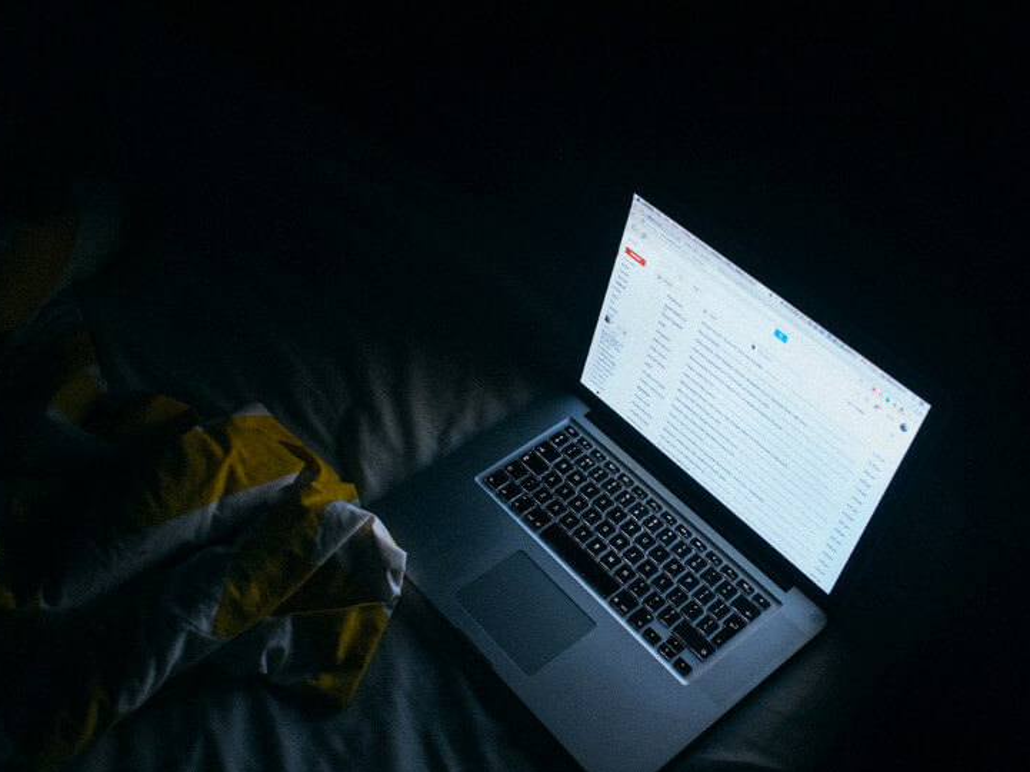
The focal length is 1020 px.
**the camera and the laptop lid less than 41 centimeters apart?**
No.

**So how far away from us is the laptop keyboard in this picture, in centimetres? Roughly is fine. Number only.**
93

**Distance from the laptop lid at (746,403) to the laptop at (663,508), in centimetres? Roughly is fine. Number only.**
14

